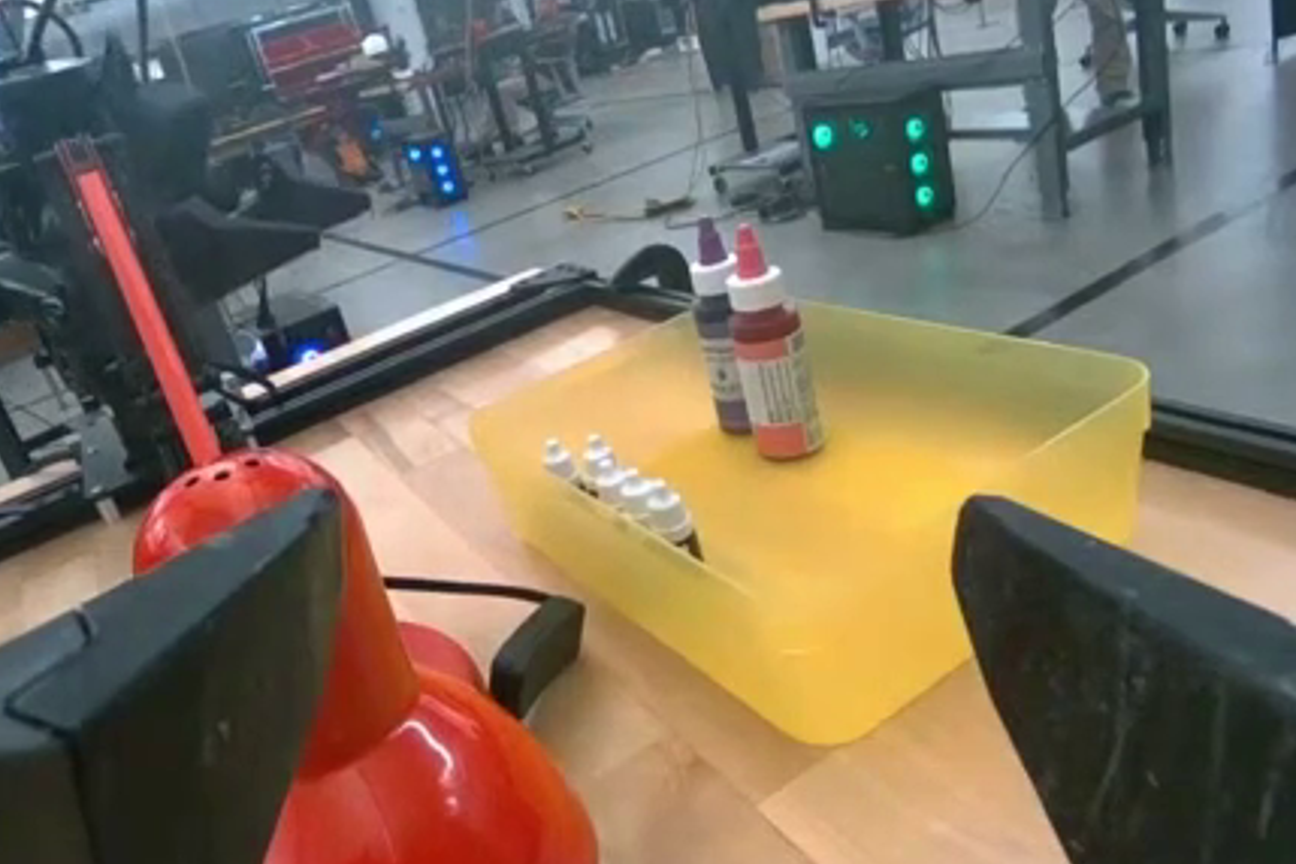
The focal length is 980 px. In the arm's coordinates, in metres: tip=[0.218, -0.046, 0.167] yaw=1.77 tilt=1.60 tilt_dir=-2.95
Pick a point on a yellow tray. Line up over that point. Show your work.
Yellow tray: at (811, 617)
Where the gripper would land: below the image
Gap right in the image ≈ 0.030 m
Gap up in the image ≈ 0.161 m
Image right, in the arm's axes = (cos(yaw), sin(yaw)) = (cos(1.77), sin(1.77)) = (-0.198, 0.980)
Image up, in the arm's axes = (-sin(yaw), cos(yaw)) = (-0.980, -0.198)
Move = gap right × image right + gap up × image up = 0.030 × (-0.198, 0.980) + 0.161 × (-0.980, -0.198) = (-0.164, -0.002) m
New position = tip + move = (0.218, -0.046) + (-0.164, -0.002) = (0.054, -0.048) m
Distance to move = √((-0.164)² + (-0.002)²) = 0.164 m
Already lined up (within 0.02 m)? 0.164 ≥ 0.02, so no
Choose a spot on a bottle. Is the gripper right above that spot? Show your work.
Bottle: at (768, 342)
Where the gripper would land: below the image
Gap right in the image ≈ 0.063 m
Gap up in the image ≈ 0.367 m
Image right, in the arm's axes = (cos(yaw), sin(yaw)) = (cos(1.77), sin(1.77)) = (-0.198, 0.980)
Image up, in the arm's axes = (-sin(yaw), cos(yaw)) = (-0.980, -0.198)
Move = gap right × image right + gap up × image up = 0.063 × (-0.198, 0.980) + 0.367 × (-0.980, -0.198) = (-0.372, -0.011) m
New position = tip + move = (0.218, -0.046) + (-0.372, -0.011) = (-0.154, -0.057) m
Distance to move = √((-0.372)² + (-0.011)²) = 0.372 m
Lined up (within 0.02 m)? 0.372 ≥ 0.02, so no
